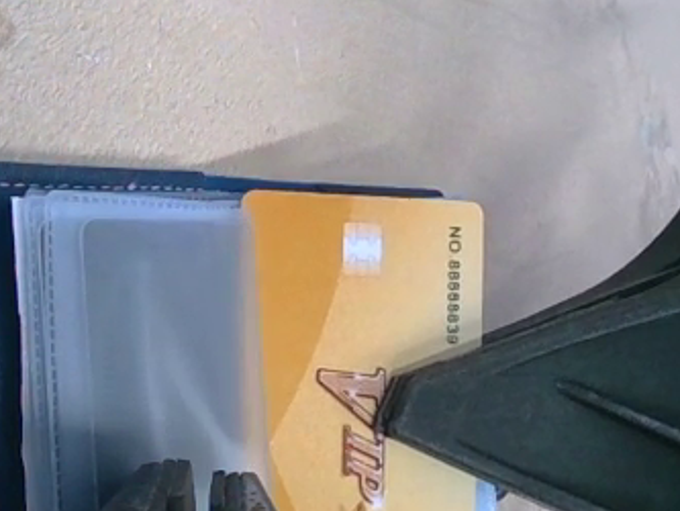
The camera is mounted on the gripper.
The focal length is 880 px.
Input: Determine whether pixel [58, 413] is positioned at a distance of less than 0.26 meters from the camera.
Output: Yes.
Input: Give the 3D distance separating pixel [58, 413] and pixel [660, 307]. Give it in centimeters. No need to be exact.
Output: They're about 12 centimeters apart.
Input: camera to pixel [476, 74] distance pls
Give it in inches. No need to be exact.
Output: I'd say 11 inches.
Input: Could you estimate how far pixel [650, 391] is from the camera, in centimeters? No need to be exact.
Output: That's 19 centimeters.
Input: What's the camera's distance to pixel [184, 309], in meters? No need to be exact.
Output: Pixel [184, 309] sits about 0.16 meters away.
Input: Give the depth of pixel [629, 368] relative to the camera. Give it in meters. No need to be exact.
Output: Its depth is about 0.19 meters.
